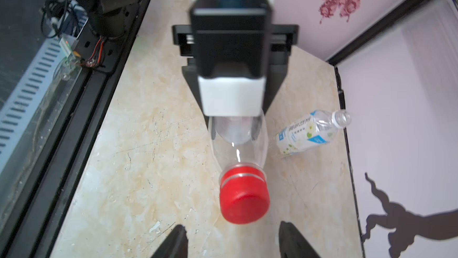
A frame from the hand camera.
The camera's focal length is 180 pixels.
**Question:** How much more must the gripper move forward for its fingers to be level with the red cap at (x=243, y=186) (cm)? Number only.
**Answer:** 1.9

